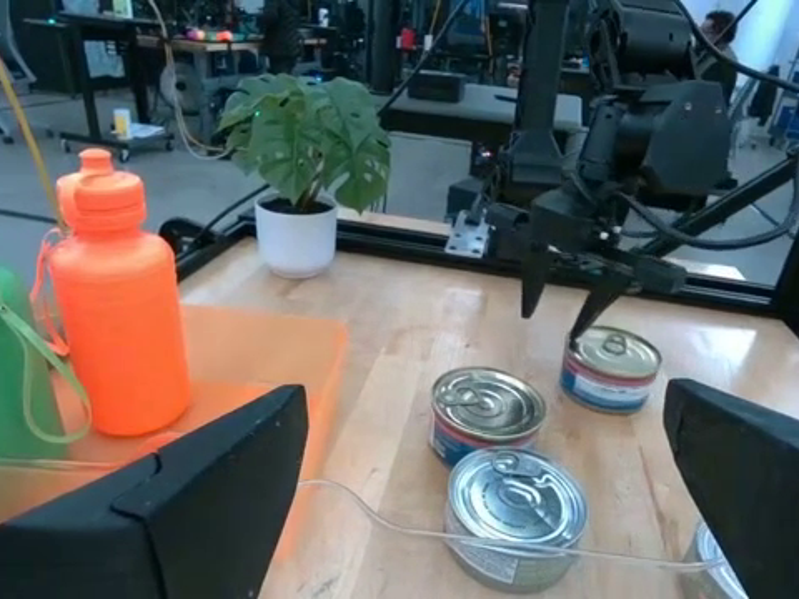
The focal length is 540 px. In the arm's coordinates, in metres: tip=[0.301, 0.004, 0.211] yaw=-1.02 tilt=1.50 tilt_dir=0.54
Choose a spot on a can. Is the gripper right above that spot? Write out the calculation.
Can: pixel (613, 370)
Where the gripper would land: below the picture
Error right in the picture ~ 0.162 m
Error up in the picture ~ 0.303 m
Picture right, in the arm's axes = (cos(yaw), sin(yaw)) = (cos(-1.02), sin(-1.02)) = (0.523, -0.852)
Picture up, in the arm's axes = (-sin(yaw), cos(yaw)) = (0.852, 0.523)
Move = error right * picture right + error up * picture up = 0.162 * (0.523, -0.852) + 0.303 * (0.852, 0.523) = (0.343, 0.020) m
Target = tip + move = (0.301, 0.004) + (0.343, 0.020) = (0.644, 0.024) m
Length of the move = sqrt(0.343**2 + 0.020**2) = 0.344 m
Lined up (within 0.02 m)? 0.344 >= 0.02, so no
